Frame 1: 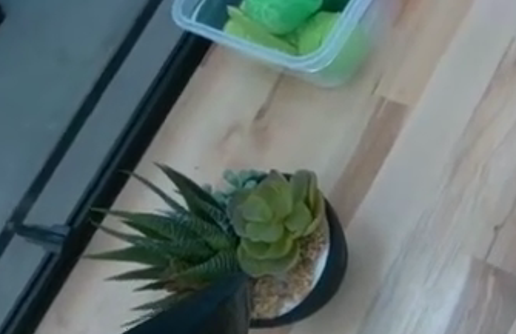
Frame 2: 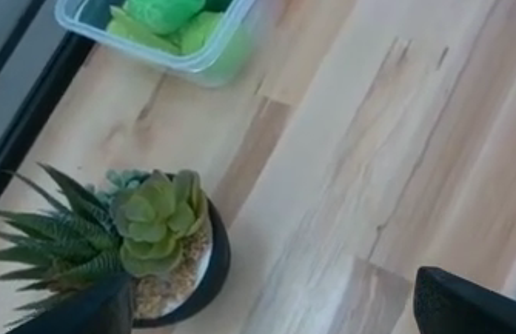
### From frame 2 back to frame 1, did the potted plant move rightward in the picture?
yes

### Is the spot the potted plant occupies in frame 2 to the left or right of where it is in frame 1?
left

